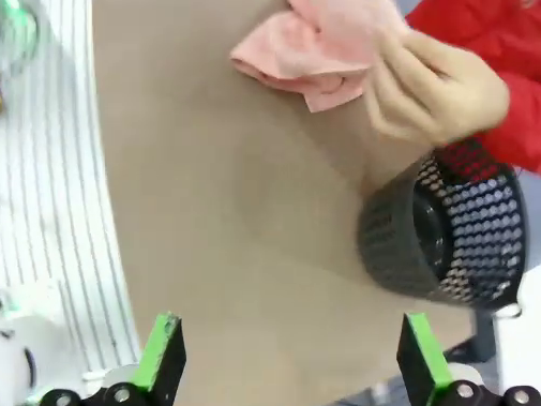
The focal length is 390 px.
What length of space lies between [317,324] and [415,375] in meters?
0.490

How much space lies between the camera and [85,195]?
67.0 centimetres

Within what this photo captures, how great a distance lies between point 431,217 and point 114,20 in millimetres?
687

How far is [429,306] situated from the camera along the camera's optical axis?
655mm

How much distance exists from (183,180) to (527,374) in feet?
2.855

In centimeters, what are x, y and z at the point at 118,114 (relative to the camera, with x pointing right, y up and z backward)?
(-24.1, 14.3, -57.4)

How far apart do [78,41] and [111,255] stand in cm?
46.9

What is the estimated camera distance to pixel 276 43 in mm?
612

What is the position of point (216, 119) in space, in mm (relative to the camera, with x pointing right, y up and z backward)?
(-87, 136, -615)

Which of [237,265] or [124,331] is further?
[124,331]

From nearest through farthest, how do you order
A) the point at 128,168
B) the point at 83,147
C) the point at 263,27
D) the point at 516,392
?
the point at 516,392, the point at 128,168, the point at 263,27, the point at 83,147

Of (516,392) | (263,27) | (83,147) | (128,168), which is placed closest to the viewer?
(516,392)

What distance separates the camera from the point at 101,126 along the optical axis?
1.848 feet

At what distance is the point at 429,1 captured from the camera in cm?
66.0

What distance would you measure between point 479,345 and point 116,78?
903 mm

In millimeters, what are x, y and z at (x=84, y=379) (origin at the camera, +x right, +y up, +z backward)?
(-343, -318, -599)

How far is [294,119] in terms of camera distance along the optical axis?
0.651 meters

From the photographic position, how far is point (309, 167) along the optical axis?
0.640 meters

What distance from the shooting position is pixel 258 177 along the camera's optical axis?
2.012 feet

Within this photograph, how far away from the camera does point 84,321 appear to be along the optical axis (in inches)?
24.59

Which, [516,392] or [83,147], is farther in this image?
[83,147]

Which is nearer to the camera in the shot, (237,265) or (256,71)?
(237,265)

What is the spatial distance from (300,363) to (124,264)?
0.310m
